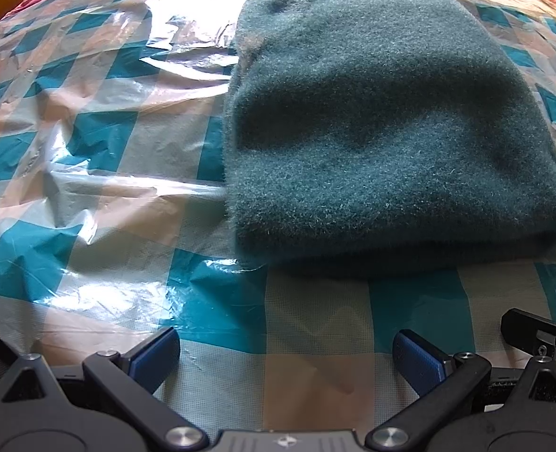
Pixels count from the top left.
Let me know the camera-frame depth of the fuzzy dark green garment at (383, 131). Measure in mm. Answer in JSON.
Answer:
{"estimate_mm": 176}
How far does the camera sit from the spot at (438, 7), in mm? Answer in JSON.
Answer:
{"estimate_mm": 235}
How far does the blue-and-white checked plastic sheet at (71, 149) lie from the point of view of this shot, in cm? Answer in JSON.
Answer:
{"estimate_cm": 22.5}
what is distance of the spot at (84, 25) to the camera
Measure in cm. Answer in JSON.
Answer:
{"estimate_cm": 33.6}
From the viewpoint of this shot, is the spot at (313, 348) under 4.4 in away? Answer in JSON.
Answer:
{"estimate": false}
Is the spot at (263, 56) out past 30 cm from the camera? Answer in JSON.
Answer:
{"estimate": false}
